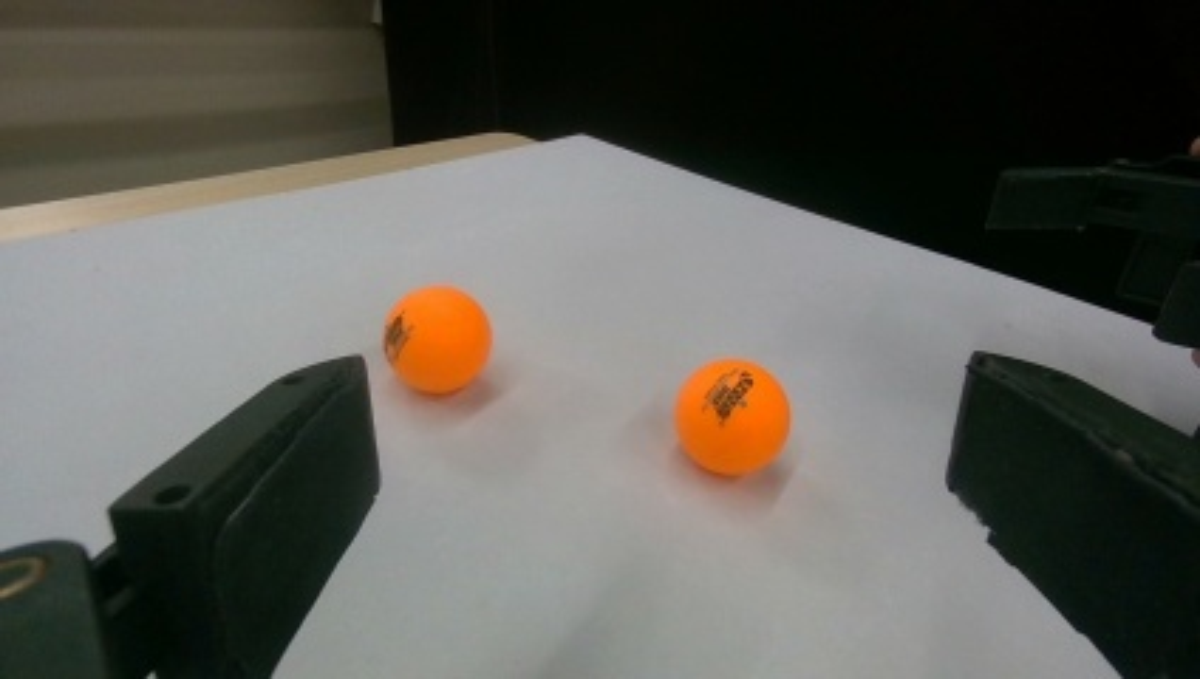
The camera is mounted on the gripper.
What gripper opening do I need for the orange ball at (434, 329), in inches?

approx. 1.5 in

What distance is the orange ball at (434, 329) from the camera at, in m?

approx. 0.214 m

